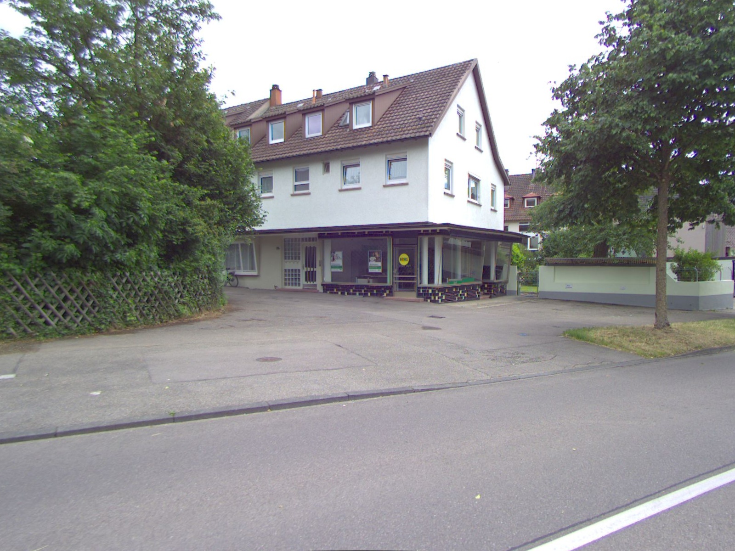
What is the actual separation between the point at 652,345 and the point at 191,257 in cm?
1105

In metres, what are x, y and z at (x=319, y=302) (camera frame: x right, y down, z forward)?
(-1.70, 0.91, 15.80)

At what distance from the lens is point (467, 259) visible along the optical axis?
73.2 feet

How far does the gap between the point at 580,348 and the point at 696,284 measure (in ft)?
49.7

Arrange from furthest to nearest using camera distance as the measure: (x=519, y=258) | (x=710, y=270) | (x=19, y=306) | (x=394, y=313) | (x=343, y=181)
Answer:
(x=519, y=258)
(x=710, y=270)
(x=343, y=181)
(x=394, y=313)
(x=19, y=306)

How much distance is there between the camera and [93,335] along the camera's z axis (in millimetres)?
8208

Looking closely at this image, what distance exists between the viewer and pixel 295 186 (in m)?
21.4

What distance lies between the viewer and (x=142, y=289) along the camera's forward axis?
33.1 feet

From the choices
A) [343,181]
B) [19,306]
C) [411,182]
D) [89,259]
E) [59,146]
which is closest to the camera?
[19,306]

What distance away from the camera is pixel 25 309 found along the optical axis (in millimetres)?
7997

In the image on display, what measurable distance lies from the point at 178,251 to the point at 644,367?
1046cm

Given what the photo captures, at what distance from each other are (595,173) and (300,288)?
1275 cm

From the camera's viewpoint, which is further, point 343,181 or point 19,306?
point 343,181

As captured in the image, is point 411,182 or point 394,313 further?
point 411,182

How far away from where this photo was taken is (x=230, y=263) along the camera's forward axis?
2391 cm

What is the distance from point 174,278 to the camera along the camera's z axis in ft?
36.1

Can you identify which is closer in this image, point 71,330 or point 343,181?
point 71,330

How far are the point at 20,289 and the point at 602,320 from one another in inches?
522

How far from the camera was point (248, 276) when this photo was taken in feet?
74.2

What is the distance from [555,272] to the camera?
2299 cm

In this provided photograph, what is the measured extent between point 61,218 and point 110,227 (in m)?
1.32

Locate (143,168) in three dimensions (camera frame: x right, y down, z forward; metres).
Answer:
(-4.57, -2.10, 9.19)

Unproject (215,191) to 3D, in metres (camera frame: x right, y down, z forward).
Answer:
(-5.06, -2.69, 14.99)
